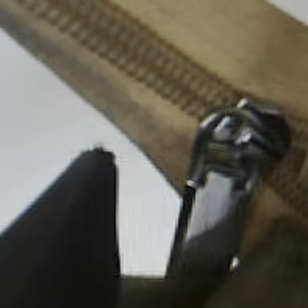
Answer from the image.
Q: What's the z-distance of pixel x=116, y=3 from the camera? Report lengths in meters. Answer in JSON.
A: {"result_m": 0.106}
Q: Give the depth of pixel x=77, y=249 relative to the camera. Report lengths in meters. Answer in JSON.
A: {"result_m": 0.100}
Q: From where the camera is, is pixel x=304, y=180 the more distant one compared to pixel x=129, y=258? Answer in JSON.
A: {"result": false}
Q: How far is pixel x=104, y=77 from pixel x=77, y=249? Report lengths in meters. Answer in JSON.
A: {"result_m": 0.024}
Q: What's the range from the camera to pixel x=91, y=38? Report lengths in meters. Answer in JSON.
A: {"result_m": 0.106}
